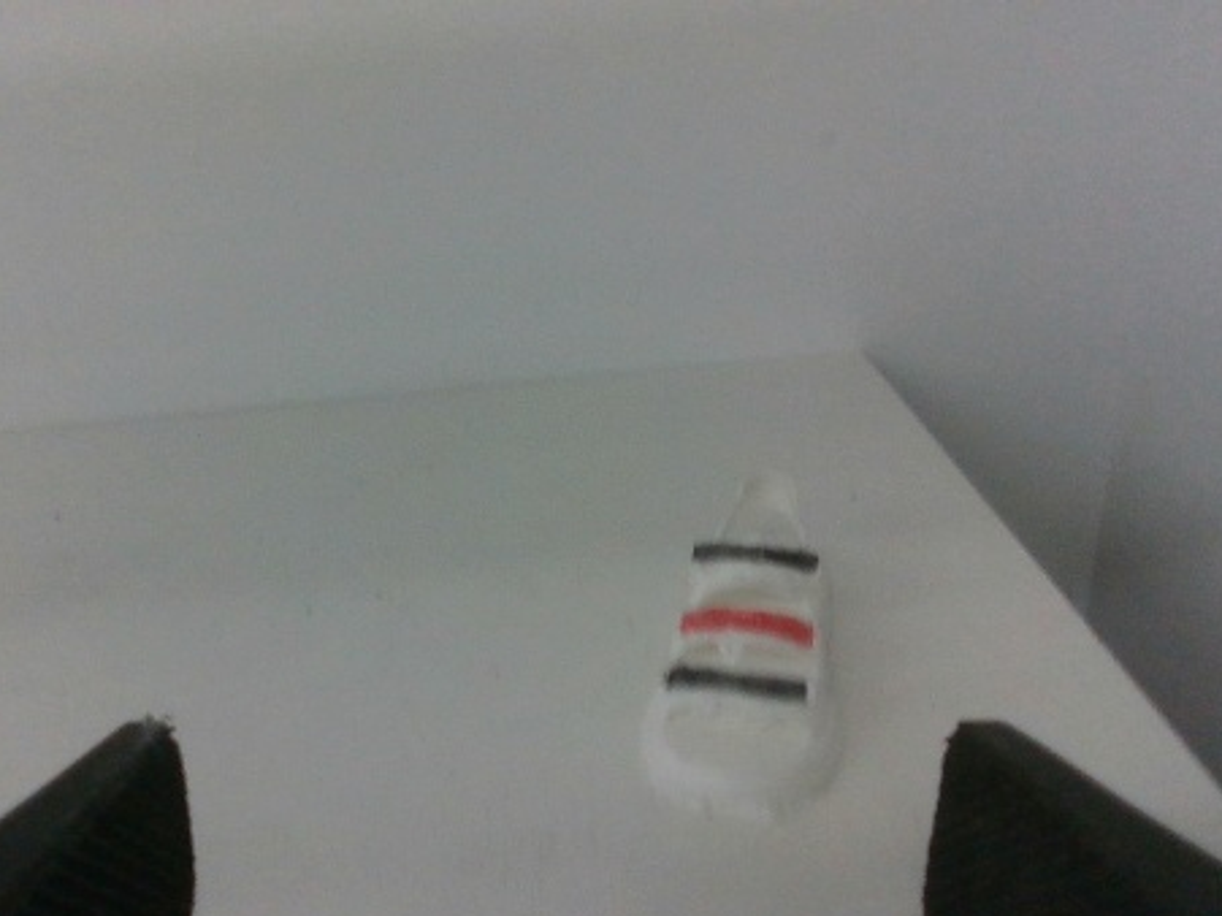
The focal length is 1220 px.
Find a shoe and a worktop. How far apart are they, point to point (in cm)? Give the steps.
Shoe: pixel (741, 665), depth ≈ 36.8 cm
Worktop: pixel (307, 597), depth ≈ 47.7 cm
Difference across the image ≈ 14.6 cm
Depth difference = 47.7 - 36.8 = 10.9 cm
Straight-line distance = √(difference across the image² + depth difference²) = √(14.6² + 10.9²) = 18.2 cm
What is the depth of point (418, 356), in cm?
64.0
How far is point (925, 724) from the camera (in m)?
0.378
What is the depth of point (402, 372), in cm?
64.4
